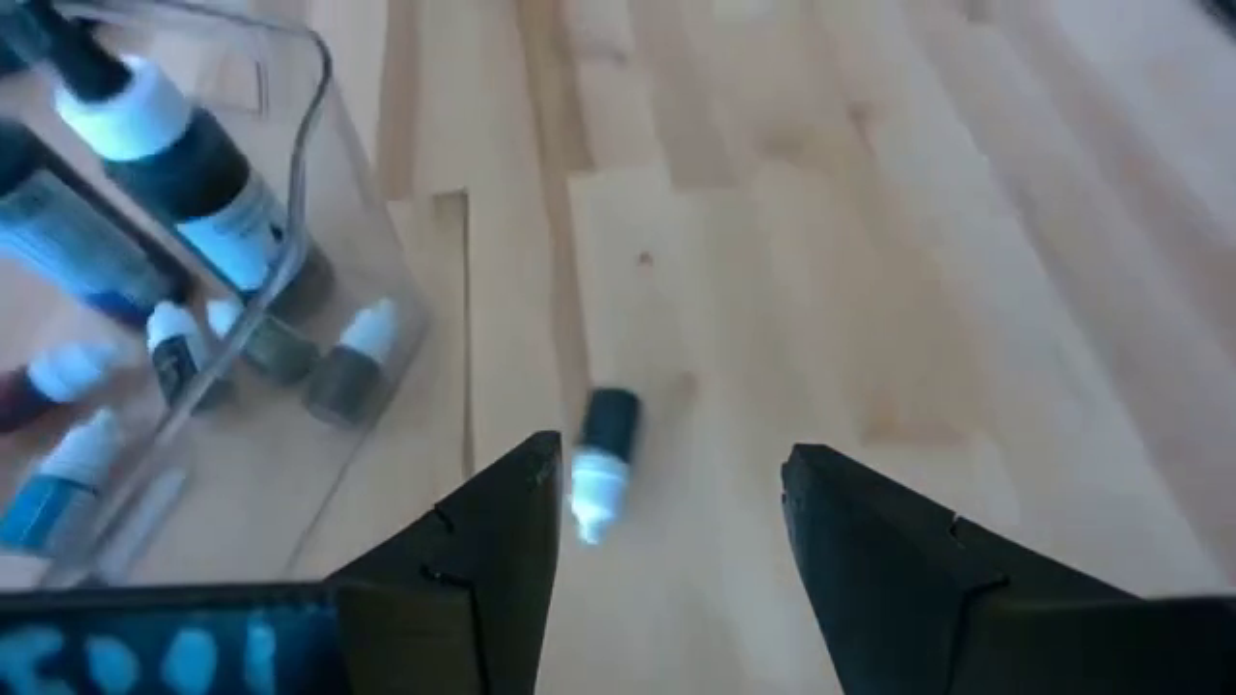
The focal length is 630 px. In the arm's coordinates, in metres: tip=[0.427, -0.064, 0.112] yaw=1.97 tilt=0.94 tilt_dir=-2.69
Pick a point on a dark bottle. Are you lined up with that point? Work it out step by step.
Dark bottle: pixel (70, 238)
Spot straight below the gripper: (677, 595)
Offset right in the image ≈ -0.203 m
Offset up in the image ≈ 0.104 m
Image right, in the arm's axes = (cos(yaw), sin(yaw)) = (cos(1.97), sin(1.97)) = (-0.389, 0.921)
Image up, in the arm's axes = (-sin(yaw), cos(yaw)) = (-0.921, -0.389)
Move = offset right × image right + offset up × image up = -0.203 × (-0.389, 0.921) + 0.104 × (-0.921, -0.389) = (-0.017, -0.227) m
Goal = tip + move = (0.427, -0.064) + (-0.017, -0.227) = (0.410, -0.291) m
Distance to move = √((-0.017)² + (-0.227)²) = 0.228 m
Lined up (within 0.02 m)? 0.228 ≥ 0.02, so no
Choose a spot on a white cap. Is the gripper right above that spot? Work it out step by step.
White cap: pixel (136, 124)
Spot straight below the gripper: (677, 595)
Offset right in the image ≈ -0.146 m
Offset up in the image ≈ 0.103 m
Image right, in the arm's axes = (cos(yaw), sin(yaw)) = (cos(1.97), sin(1.97)) = (-0.389, 0.921)
Image up, in the arm's axes = (-sin(yaw), cos(yaw)) = (-0.921, -0.389)
Move = offset right × image right + offset up × image up = -0.146 × (-0.389, 0.921) + 0.103 × (-0.921, -0.389) = (-0.038, -0.175) m
Goal = tip + move = (0.427, -0.064) + (-0.038, -0.175) = (0.389, -0.239) m
Distance to move = √((-0.038)² + (-0.175)²) = 0.179 m
Lined up (within 0.02 m)? 0.179 ≥ 0.02, so no
